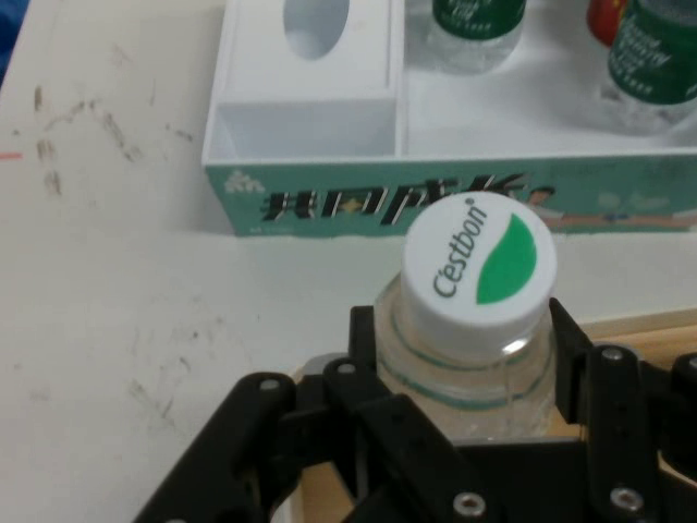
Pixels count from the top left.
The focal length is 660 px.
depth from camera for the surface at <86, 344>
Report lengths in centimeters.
I'd say 38.9 cm.
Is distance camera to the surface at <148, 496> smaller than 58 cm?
yes
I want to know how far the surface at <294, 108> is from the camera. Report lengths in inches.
About 14.3 in.
